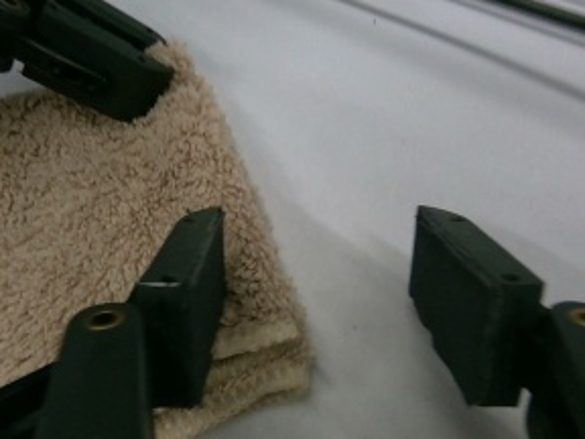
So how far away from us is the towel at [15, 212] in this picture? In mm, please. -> 126 millimeters.
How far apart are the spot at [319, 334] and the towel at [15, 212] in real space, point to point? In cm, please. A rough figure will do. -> 9 centimeters.
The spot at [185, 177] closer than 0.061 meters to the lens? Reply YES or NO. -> NO.
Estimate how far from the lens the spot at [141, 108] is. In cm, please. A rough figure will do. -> 14 centimeters.
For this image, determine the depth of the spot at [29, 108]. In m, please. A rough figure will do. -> 0.15 meters.
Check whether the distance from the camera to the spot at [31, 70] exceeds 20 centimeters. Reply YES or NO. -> NO.
